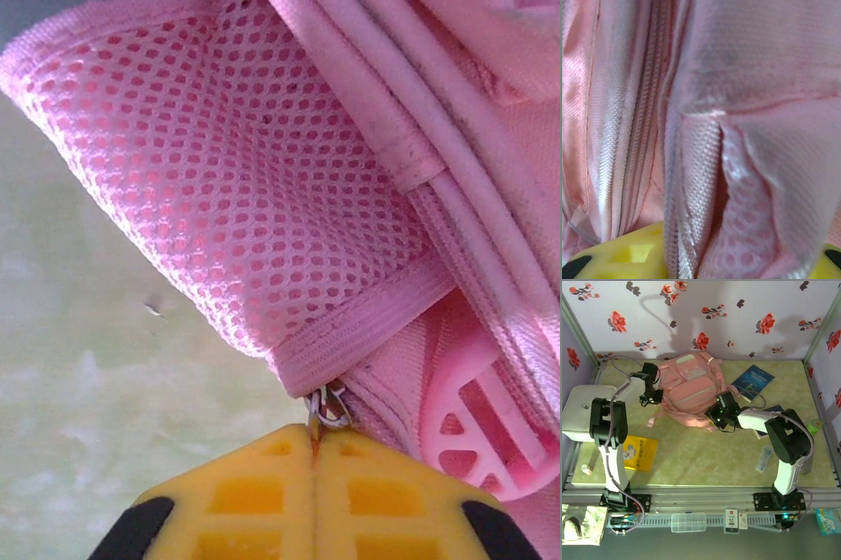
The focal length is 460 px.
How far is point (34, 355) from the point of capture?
0.14 m

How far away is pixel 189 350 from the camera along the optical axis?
0.442ft

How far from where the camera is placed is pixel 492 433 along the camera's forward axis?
0.311ft

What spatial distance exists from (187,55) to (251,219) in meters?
0.03

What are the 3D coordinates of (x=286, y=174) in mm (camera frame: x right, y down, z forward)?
(1, -21, 92)

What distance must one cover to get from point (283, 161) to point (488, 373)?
6.1 cm

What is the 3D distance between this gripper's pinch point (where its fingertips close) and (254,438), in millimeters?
48

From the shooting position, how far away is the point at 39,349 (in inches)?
5.48

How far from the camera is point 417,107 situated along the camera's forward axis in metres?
0.07

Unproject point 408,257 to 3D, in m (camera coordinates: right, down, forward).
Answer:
(0.025, -0.004, 0.088)

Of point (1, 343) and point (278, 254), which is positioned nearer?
point (278, 254)

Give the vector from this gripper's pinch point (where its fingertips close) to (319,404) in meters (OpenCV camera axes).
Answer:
(0.000, -0.006, -0.007)

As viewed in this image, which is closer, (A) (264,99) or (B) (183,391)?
(A) (264,99)

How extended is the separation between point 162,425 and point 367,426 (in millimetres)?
75

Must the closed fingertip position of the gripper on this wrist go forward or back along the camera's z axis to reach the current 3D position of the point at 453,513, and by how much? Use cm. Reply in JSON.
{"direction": "back", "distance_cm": 3.6}

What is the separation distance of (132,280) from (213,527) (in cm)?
8.7

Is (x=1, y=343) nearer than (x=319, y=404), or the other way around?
(x=319, y=404)

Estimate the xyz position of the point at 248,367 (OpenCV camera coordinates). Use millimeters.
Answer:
(-9, 25, 134)

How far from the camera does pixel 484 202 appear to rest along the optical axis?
0.246ft

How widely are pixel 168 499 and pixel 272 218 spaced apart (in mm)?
49

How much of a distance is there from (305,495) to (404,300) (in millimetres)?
39

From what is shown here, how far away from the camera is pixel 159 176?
0.08 m

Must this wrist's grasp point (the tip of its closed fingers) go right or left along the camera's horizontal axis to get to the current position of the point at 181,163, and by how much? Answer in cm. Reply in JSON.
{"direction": "left", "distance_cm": 2.5}

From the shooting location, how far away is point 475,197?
7.5cm

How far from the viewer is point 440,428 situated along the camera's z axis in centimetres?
9.4
